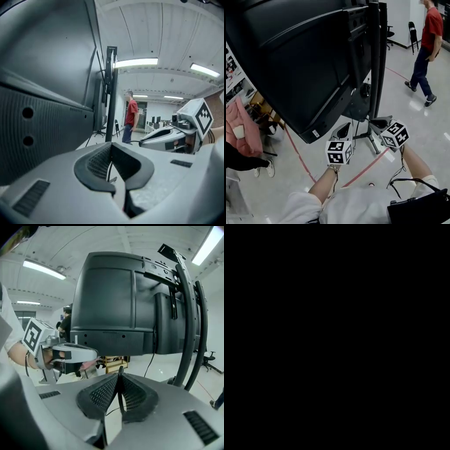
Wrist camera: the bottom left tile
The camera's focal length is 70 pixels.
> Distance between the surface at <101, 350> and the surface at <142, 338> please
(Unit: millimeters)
174 mm
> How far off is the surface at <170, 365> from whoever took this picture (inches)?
63.4 in
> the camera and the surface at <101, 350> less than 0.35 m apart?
yes
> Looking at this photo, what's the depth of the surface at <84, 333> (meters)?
0.265 m
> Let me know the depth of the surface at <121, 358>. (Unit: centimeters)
212.2 cm
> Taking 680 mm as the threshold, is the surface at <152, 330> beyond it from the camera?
no
